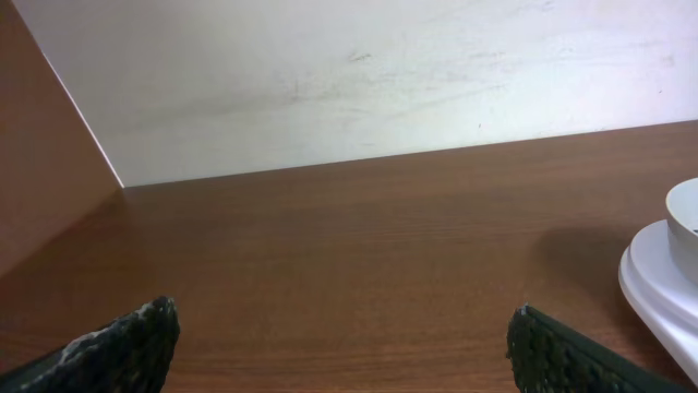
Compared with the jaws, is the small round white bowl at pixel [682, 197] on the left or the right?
right
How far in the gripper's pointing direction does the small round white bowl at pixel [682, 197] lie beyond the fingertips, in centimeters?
roughly 16.2 centimetres
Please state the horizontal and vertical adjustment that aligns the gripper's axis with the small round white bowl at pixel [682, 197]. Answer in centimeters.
24.6 centimetres to the right and 4.1 centimetres down
